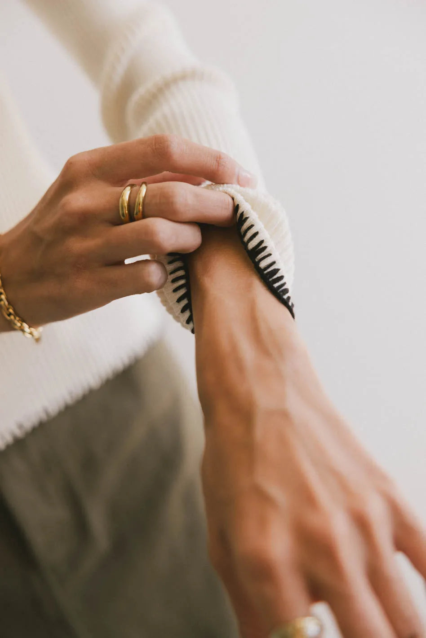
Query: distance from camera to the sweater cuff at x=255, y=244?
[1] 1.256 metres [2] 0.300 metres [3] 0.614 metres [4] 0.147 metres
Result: [2] 0.300 metres
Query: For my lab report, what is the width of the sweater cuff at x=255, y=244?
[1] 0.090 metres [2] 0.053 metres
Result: [1] 0.090 metres
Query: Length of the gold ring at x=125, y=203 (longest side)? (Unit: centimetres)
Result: 2.1 centimetres
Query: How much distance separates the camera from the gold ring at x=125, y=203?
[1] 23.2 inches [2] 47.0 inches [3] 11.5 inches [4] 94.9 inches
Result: [3] 11.5 inches
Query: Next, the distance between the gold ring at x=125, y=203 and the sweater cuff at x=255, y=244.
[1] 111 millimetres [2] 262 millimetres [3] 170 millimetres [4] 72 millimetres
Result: [4] 72 millimetres
